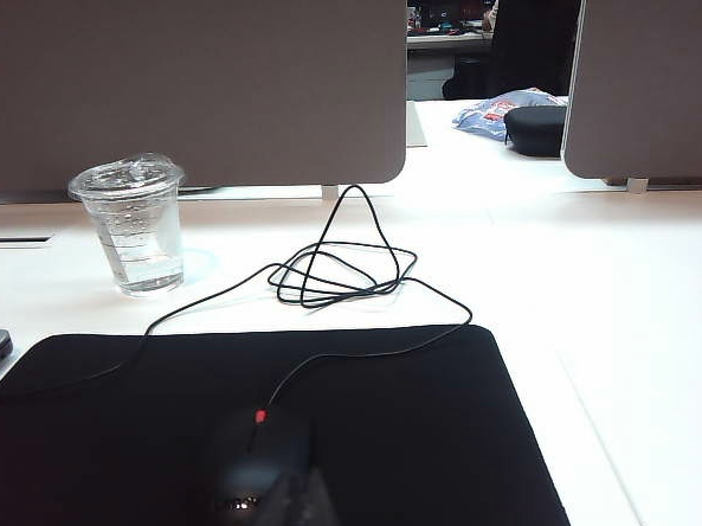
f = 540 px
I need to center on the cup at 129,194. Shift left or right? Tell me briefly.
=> Left, I think.
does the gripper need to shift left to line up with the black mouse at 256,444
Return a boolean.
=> true
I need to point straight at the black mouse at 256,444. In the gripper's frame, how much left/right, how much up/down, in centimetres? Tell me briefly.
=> It's 4.5 cm left and 14.0 cm down.
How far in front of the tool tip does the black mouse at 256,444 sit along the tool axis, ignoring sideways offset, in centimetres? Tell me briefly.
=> Around 13.4 cm forward.
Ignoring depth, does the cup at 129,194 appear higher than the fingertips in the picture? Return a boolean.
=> True.
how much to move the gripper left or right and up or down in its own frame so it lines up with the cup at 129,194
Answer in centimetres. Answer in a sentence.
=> It's 18.3 cm left and 9.0 cm down in the gripper's frame.
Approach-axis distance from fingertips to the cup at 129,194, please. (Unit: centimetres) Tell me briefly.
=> About 35.2 cm, forward only.
